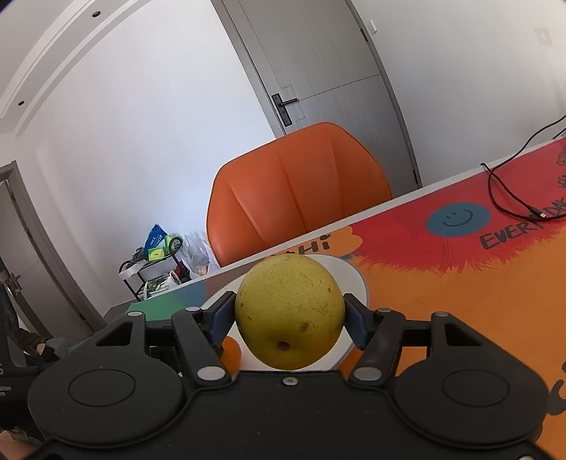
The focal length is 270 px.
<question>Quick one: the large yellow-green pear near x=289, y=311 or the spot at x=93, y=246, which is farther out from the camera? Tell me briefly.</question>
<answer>Farther: the spot at x=93, y=246</answer>
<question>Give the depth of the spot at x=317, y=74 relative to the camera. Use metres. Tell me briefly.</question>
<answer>Its depth is about 1.54 meters.</answer>
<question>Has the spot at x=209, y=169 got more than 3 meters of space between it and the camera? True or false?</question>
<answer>false</answer>
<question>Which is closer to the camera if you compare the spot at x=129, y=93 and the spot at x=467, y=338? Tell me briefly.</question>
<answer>It's the spot at x=467, y=338.</answer>
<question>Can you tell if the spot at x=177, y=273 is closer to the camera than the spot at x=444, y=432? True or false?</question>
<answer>false</answer>
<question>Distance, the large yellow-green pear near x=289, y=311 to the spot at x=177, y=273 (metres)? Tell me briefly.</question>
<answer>1.93 meters or so.</answer>
